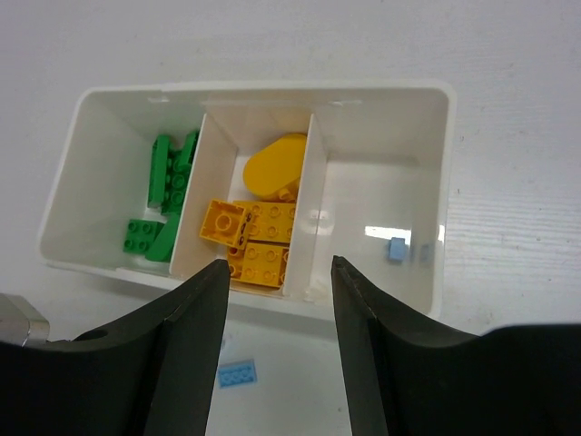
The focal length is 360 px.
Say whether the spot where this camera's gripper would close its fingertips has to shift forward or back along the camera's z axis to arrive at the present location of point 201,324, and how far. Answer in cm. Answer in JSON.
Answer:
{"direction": "back", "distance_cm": 4.3}

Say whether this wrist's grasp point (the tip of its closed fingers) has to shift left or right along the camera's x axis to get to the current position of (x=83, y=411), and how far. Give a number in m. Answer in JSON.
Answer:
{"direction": "left", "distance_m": 0.026}

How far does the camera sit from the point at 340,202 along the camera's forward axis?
295 mm

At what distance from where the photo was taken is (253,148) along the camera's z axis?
1.057 ft

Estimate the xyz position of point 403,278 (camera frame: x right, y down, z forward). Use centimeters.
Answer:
(8.4, 4.3, 26.9)

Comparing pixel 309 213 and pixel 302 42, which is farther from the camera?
pixel 302 42

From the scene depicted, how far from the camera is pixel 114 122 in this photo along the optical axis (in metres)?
0.308

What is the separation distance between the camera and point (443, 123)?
0.201m

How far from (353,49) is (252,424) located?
0.334 m

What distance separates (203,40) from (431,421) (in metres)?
0.414

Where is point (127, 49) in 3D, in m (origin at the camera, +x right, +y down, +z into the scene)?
(-0.190, -0.197, 0.410)

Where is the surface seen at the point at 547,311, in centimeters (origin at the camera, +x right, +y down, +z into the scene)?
(17.5, 6.2, 24.3)

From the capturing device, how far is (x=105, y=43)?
42.3cm

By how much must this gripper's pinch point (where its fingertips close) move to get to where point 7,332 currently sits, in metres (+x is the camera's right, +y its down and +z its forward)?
(-0.120, 0.030, 0.007)

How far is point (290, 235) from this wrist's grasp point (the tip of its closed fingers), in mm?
127

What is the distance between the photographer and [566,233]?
25.0cm

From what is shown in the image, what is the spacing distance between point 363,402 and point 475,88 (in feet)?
0.944

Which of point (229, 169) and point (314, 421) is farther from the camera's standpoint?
point (229, 169)

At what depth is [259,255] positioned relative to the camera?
11.08 inches

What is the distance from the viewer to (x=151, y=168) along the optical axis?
0.341 m

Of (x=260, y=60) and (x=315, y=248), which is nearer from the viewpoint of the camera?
(x=315, y=248)

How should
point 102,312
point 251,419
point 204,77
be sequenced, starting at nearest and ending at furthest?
point 251,419 → point 102,312 → point 204,77

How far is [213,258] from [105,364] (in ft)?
0.851

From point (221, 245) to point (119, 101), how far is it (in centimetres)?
14.3

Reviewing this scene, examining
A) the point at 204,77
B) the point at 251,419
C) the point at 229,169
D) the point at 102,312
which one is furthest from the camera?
the point at 204,77

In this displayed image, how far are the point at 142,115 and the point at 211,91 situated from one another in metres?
0.090

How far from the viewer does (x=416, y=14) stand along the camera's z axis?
319mm
